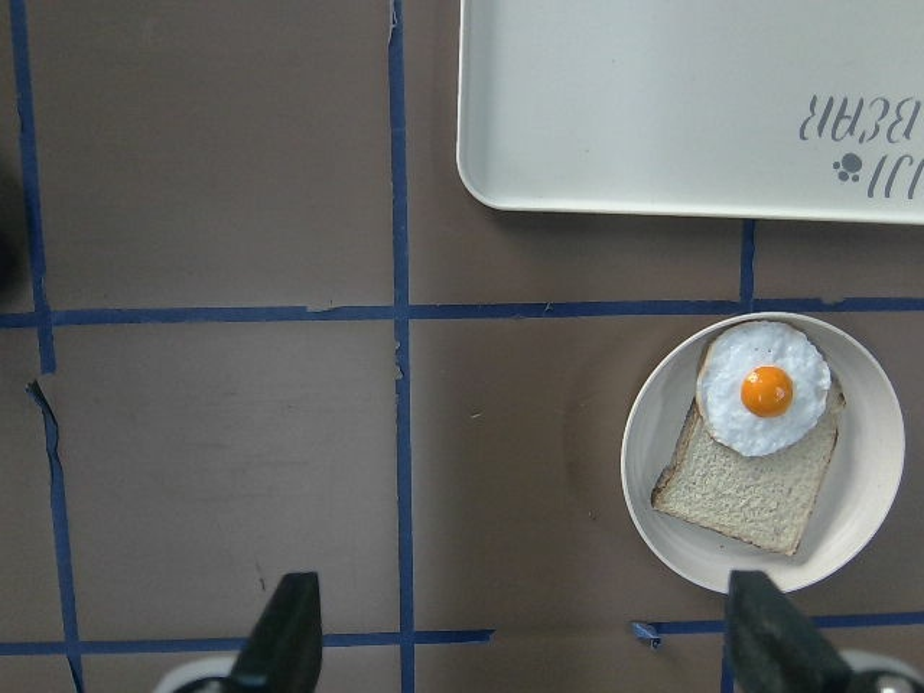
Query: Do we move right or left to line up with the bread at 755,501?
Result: The answer is right.
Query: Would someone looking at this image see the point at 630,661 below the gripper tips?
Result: Yes.
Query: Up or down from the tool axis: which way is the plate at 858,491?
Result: You'd move down.
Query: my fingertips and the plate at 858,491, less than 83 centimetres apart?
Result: yes
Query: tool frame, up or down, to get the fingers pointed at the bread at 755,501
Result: The gripper should go down.
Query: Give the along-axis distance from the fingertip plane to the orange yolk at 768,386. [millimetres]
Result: 282 millimetres.
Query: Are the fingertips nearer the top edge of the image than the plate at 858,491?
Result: No.
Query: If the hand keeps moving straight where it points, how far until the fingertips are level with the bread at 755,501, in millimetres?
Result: 300 millimetres from the fingertips.
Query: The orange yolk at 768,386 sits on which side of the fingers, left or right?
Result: Right, I think.
